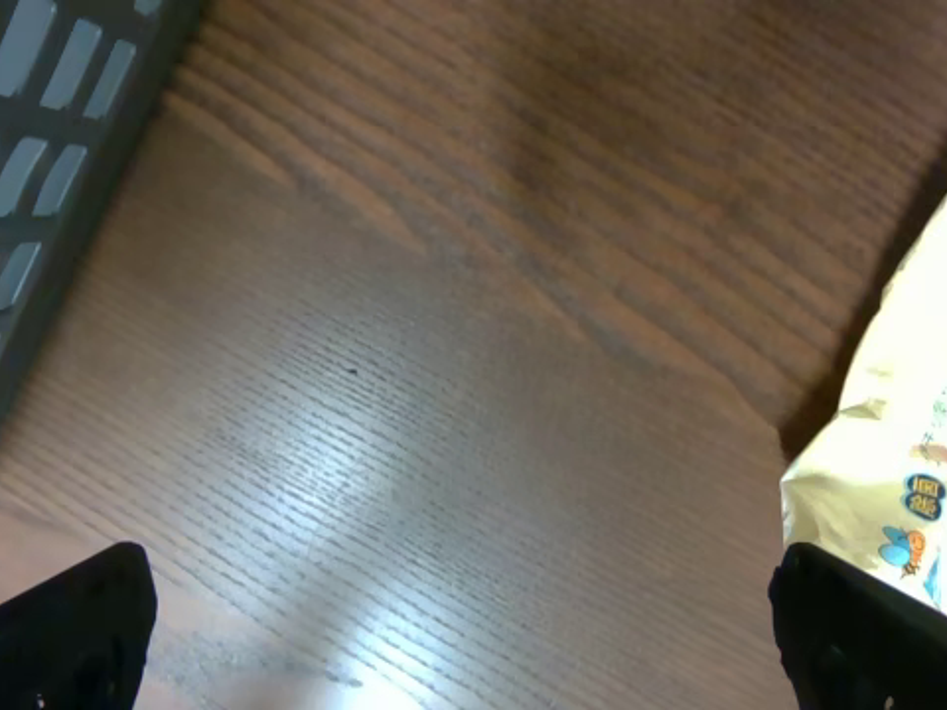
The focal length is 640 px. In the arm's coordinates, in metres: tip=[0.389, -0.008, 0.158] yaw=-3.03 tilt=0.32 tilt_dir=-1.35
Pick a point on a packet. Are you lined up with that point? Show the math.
Packet: at (932, 490)
Where the gripper would land: (469, 383)
Gap right in the picture: about 0.160 m
Gap up in the picture: about -0.028 m
Picture right, in the arm's axes = (cos(yaw), sin(yaw)) = (cos(-3.03), sin(-3.03)) = (-0.994, -0.111)
Picture up, in the arm's axes = (-sin(yaw), cos(yaw)) = (0.111, -0.994)
Move = gap right * picture right + gap up * picture up = 0.160 * (-0.994, -0.111) + (-0.028) * (0.111, -0.994) = (-0.162, 0.010) m
New position = tip + move = (0.389, -0.008) + (-0.162, 0.010) = (0.227, 0.002) m
Distance to move = sqrt((-0.162)^2 + 0.010^2) = 0.162 m
Lined up (within 0.02 m)? 0.162 >= 0.02, so no
